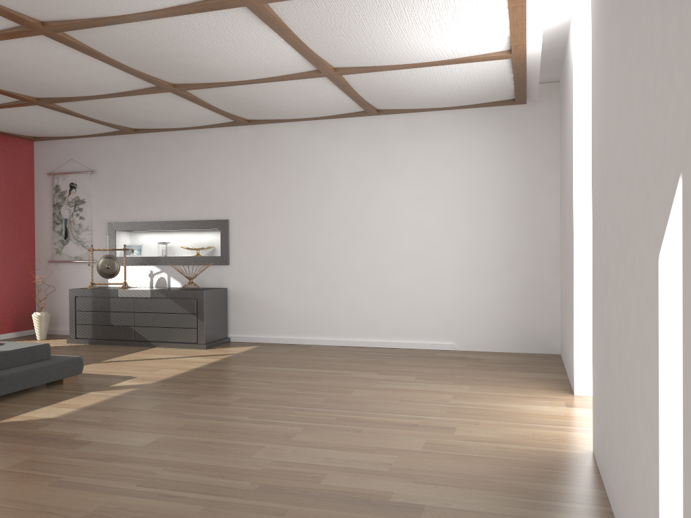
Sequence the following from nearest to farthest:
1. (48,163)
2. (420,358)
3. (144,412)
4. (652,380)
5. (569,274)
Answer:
(652,380)
(144,412)
(569,274)
(420,358)
(48,163)

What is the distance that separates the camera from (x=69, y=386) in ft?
14.7

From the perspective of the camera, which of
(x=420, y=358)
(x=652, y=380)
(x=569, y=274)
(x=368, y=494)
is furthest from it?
(x=420, y=358)

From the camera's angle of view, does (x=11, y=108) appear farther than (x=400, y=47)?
Yes

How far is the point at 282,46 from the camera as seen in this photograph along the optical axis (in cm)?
399

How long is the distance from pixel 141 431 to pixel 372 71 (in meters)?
3.00

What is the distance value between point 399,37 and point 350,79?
1.14 m

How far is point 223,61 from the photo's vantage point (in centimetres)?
415

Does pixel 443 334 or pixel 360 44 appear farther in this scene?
pixel 443 334

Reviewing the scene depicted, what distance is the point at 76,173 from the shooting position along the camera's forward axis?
727cm

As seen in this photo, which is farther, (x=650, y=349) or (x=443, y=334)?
(x=443, y=334)

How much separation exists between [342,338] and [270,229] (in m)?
1.43

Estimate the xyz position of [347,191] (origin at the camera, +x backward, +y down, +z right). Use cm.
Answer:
(-631, -71, 2)

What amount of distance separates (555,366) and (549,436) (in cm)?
207

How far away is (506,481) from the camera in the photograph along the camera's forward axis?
2556mm

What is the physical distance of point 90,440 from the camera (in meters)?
3.16

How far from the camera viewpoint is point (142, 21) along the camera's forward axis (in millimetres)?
3556

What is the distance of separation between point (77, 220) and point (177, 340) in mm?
2250

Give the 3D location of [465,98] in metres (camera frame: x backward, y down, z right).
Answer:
(-5.27, -1.41, 1.06)

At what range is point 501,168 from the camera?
5849mm

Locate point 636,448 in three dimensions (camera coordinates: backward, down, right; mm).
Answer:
(-1753, 556, 853)

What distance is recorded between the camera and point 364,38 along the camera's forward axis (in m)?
3.75

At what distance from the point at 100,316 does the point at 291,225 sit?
7.64ft
